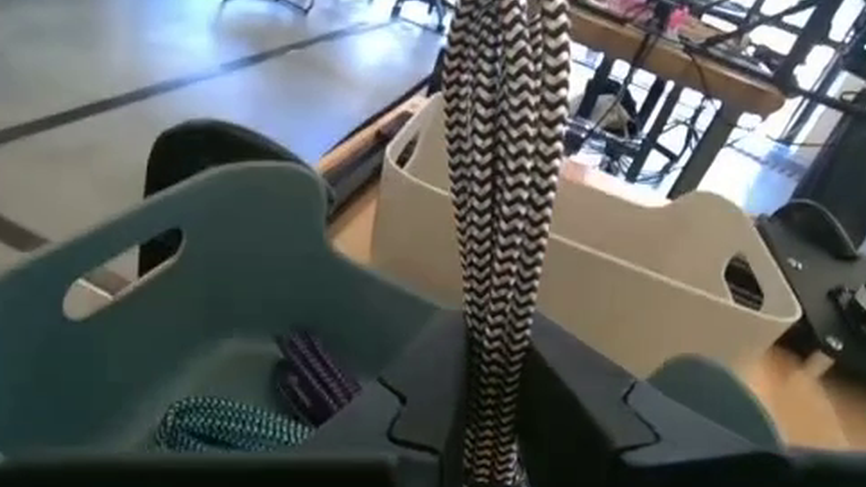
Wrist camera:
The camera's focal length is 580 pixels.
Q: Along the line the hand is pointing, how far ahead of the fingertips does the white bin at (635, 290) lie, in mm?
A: 105 millimeters
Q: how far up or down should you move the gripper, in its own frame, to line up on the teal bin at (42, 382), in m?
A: down: 0.037 meters
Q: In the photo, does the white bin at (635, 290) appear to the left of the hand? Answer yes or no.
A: no
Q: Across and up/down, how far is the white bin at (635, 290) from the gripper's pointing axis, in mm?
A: right: 65 millimeters, down: 40 millimeters
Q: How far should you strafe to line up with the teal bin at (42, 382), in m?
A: left: 0.120 meters
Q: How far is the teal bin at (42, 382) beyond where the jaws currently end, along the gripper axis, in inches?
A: 1.5 inches
